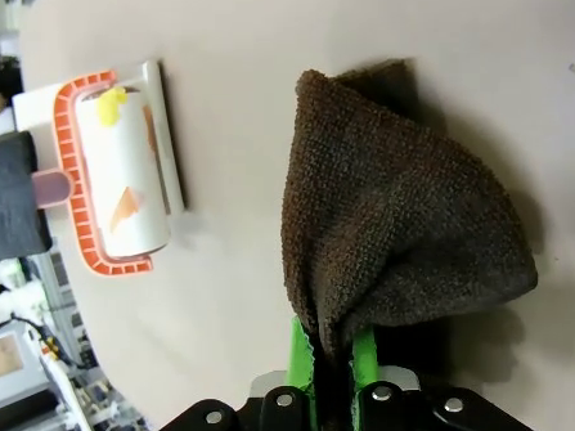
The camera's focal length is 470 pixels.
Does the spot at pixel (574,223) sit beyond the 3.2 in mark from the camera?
yes
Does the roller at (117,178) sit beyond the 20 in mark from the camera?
no
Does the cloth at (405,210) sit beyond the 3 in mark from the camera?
yes
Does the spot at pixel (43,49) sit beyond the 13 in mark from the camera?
yes
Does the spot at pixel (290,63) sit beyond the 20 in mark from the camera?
no
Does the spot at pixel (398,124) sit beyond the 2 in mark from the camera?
yes
